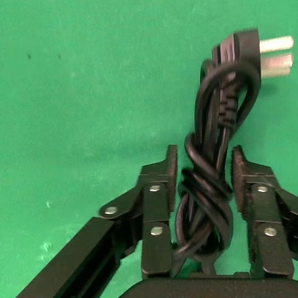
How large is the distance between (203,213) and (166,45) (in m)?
0.115

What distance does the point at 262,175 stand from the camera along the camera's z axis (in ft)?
0.422

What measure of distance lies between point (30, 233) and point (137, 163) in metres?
0.092

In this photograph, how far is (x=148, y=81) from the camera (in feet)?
0.623

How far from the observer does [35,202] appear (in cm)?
20.4

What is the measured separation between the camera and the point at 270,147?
18.6cm

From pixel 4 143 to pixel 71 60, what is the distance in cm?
7.4

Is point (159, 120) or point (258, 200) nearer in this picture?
point (258, 200)

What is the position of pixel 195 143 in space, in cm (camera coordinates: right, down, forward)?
(2.9, -0.4, 16.1)

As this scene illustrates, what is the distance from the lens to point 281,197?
0.363 ft

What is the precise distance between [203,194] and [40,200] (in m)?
0.120

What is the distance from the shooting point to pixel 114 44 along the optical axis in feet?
0.623

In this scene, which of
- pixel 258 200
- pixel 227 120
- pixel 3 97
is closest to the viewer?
pixel 258 200

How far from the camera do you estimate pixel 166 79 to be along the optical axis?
0.189 meters

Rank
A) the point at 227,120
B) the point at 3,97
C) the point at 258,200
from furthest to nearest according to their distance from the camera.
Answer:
the point at 3,97, the point at 227,120, the point at 258,200

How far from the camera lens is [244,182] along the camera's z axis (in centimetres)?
12.6

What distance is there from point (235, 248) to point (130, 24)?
0.174 m

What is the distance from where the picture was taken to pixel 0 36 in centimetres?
19.7

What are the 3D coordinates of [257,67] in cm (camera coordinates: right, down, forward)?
(6.0, -4.6, 14.4)

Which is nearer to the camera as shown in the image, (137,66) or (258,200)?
(258,200)

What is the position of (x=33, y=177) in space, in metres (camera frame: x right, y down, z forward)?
(-0.080, 0.020, 0.203)

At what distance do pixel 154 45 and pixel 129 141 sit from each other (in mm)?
69

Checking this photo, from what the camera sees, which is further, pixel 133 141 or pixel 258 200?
pixel 133 141
